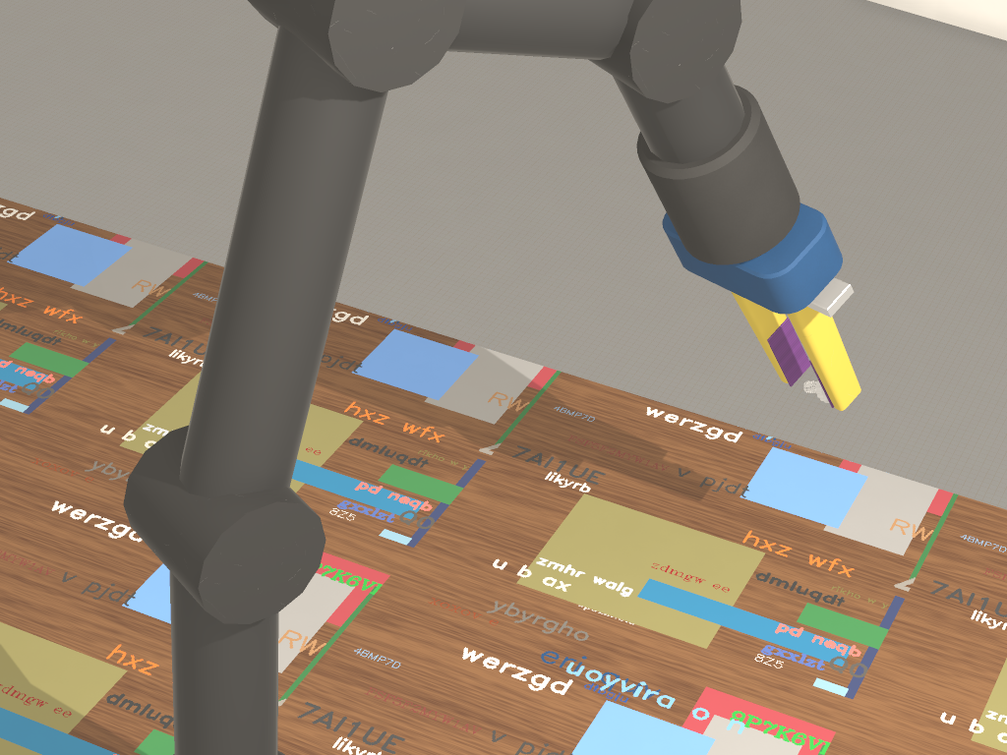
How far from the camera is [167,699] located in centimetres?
107.8

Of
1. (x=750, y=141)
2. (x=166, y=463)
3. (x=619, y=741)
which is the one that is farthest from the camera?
(x=619, y=741)

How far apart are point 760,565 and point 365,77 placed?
0.49m

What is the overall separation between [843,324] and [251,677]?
7.242ft

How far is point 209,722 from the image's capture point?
929 millimetres

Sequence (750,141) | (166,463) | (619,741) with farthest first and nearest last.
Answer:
(619,741), (750,141), (166,463)

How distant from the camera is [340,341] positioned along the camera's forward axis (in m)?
1.34

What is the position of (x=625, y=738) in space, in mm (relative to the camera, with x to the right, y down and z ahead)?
(58, 172, 1075)

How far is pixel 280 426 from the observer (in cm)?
85.8

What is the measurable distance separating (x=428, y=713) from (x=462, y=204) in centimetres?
221.1

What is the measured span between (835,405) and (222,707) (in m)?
0.33

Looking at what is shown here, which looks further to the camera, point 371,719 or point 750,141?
point 371,719

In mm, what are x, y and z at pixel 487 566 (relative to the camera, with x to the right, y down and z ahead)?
(-8, 99, 1176)

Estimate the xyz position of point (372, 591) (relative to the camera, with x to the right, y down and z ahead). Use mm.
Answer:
(-67, 110, 1154)

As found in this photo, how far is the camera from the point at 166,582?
1150mm

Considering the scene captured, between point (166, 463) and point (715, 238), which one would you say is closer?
point (166, 463)

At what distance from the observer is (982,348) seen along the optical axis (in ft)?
9.90

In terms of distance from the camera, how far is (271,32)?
3.68m

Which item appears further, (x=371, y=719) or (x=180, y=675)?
(x=371, y=719)

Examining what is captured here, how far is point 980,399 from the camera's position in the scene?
291.5 centimetres

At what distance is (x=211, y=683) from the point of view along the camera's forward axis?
91.6 cm

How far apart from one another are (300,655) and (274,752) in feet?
0.50

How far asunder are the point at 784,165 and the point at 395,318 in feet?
6.66
